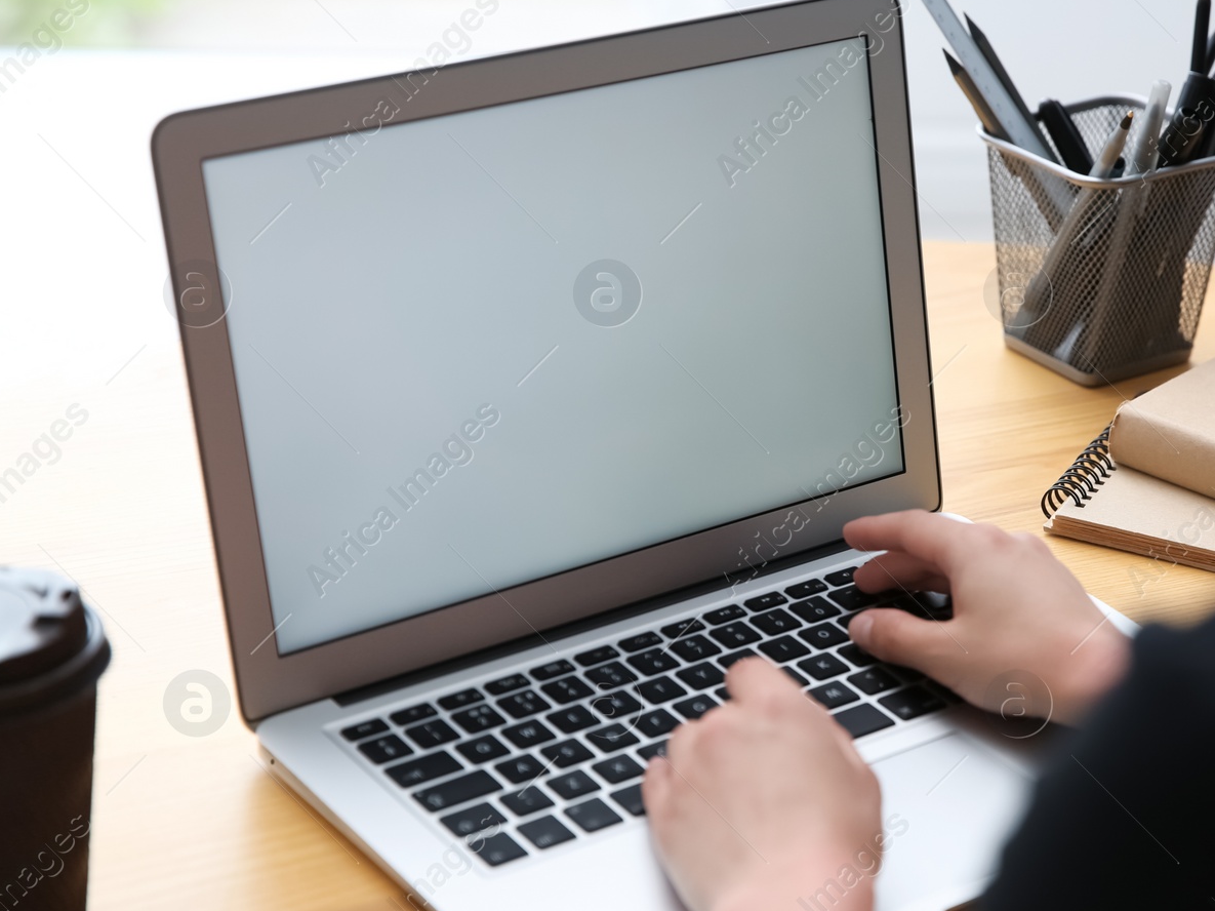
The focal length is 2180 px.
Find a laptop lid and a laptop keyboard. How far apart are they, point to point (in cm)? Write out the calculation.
Laptop lid: pixel (547, 331), depth ≈ 85.3 cm
Laptop keyboard: pixel (626, 715), depth ≈ 82.3 cm
Offset across the image ≈ 15.1 cm
Depth offset = 85.3 − 82.3 = 3.0 cm
Distance = √(offset across the image² + depth offset²) = √(15.1² + 3.0²) = 15.4 cm
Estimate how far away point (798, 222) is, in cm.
90.6
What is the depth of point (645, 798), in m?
0.78
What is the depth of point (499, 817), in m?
0.78
